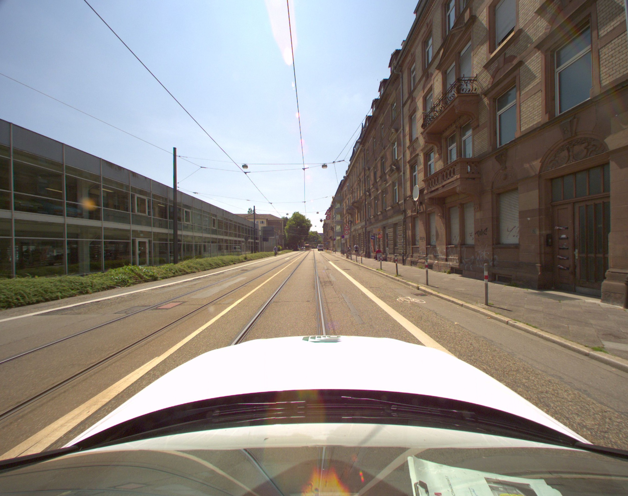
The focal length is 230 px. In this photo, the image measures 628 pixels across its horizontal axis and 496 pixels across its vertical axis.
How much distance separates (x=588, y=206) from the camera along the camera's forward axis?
20.3 ft

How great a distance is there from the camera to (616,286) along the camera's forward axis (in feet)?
17.3

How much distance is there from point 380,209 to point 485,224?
1472 centimetres

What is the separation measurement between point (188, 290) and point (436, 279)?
31.9ft

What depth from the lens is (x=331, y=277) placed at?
446 inches

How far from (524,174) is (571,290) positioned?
3693 mm

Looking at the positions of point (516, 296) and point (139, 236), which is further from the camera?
point (139, 236)

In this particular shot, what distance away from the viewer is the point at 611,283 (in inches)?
210

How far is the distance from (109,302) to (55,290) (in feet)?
9.96

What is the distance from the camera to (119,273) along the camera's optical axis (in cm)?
1051

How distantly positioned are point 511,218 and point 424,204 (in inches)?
248

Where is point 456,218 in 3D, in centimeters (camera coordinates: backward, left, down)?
(-1170, -689, -137)

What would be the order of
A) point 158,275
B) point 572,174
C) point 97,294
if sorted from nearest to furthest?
point 572,174
point 97,294
point 158,275

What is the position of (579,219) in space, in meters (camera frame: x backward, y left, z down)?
(-6.45, -7.17, -0.74)

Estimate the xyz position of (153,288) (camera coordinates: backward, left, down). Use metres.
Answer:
(-8.94, 6.26, 1.58)

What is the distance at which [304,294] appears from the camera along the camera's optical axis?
745 cm

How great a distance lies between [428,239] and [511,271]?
638 cm

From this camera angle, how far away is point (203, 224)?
2808cm

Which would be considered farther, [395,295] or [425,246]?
[425,246]

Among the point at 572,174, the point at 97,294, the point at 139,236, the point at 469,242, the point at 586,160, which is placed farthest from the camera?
the point at 139,236

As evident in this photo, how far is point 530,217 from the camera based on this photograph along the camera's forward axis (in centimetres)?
743

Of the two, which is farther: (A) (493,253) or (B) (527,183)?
(A) (493,253)

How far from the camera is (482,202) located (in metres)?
9.53
